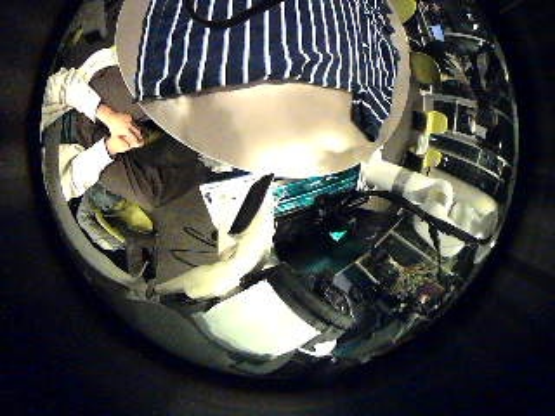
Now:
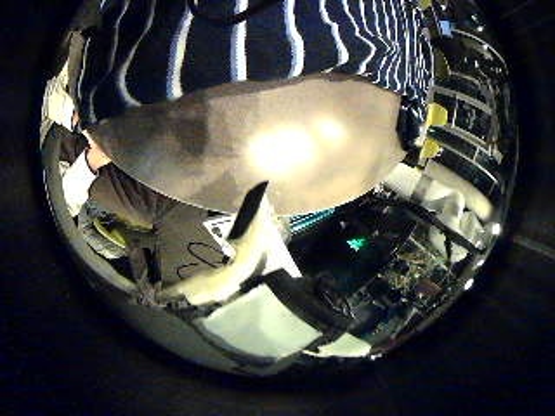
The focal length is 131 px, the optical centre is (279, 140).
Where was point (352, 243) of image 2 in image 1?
[335, 235]
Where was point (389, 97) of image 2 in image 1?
[330, 93]
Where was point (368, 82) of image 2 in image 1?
[303, 83]
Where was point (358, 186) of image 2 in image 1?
[316, 163]
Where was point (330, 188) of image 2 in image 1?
[285, 156]
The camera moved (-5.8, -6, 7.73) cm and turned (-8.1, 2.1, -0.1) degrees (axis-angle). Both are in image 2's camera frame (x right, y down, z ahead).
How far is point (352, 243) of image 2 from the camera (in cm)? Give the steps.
Match in image 1: (335, 235)
Lens distortion: too large to triangulate
Depth by eye ~ 27.4 cm
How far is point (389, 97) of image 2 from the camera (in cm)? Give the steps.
Match in image 1: (330, 93)
Lens distortion: too large to triangulate
Depth by eye ~ 13.5 cm
